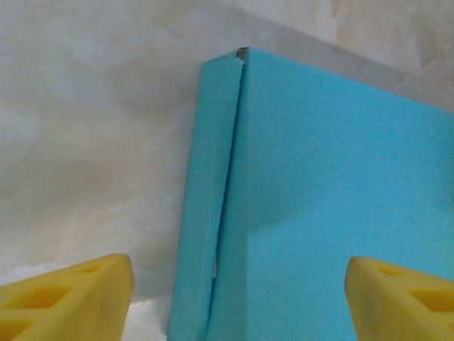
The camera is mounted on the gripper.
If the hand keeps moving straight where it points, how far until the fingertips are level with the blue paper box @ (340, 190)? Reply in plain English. I'd say 41 mm.
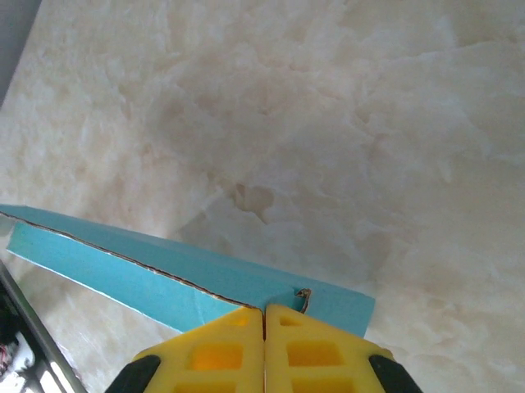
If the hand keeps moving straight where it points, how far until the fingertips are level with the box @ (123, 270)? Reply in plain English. I'd say 39 mm.
